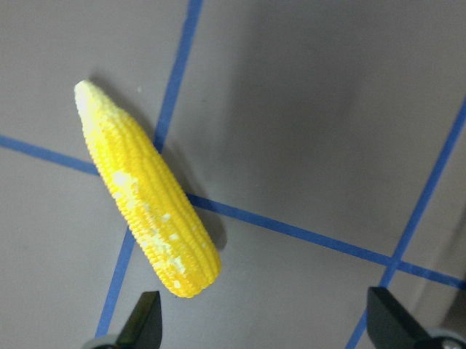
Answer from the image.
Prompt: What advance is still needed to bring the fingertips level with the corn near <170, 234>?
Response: 9.6 cm.

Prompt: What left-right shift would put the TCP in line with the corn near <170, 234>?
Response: Left: 6.2 cm.

